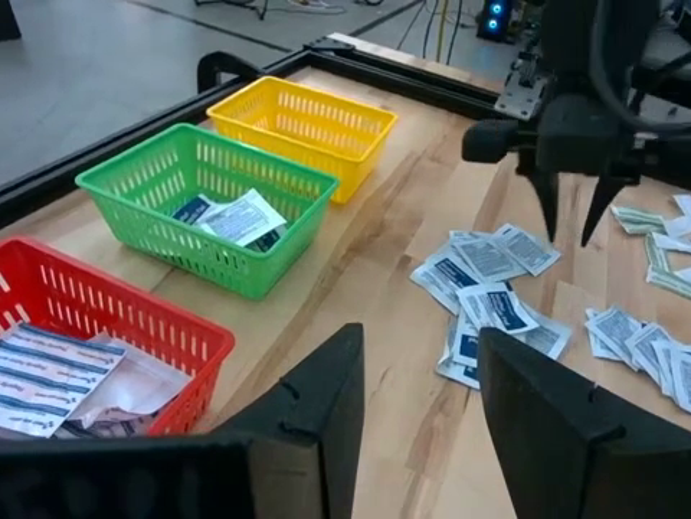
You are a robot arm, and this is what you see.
Along the gripper's forward direction, how far do the fingertips have left to the red basket at x=20, y=281? (Unit: cm) -> 15.1 centimetres
I want to know the distance between the gripper fingertips and the green basket at x=186, y=163. (Unit: cm) -> 35.7 centimetres
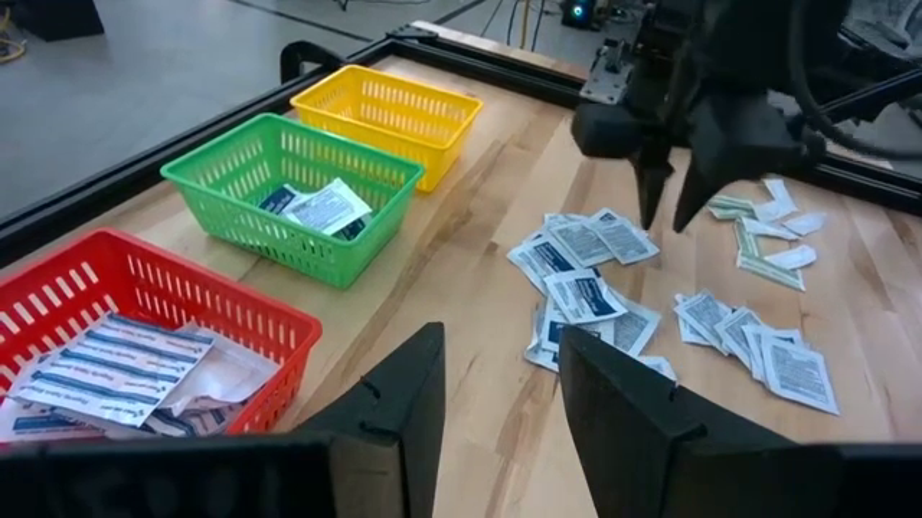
Along the gripper's forward direction, how far do the fingertips have left to the green basket at x=274, y=151? (Unit: cm) -> 31.0 centimetres
I want to know the distance between the gripper fingertips and the red basket at x=110, y=272. (Unit: cm) -> 27.0 centimetres
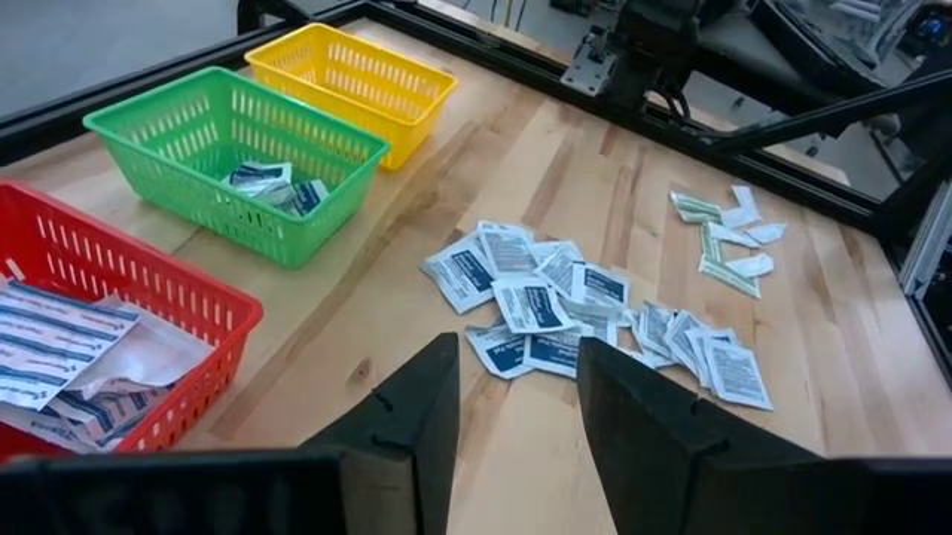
Along the gripper's forward direction, how far do the fingertips have left to the striped white-and-blue packet at x=61, y=332? (Unit: cm) -> 10.0 centimetres
I want to know the distance between the gripper fingertips and the red basket at x=78, y=259. (Unit: cm) -> 26.0 centimetres
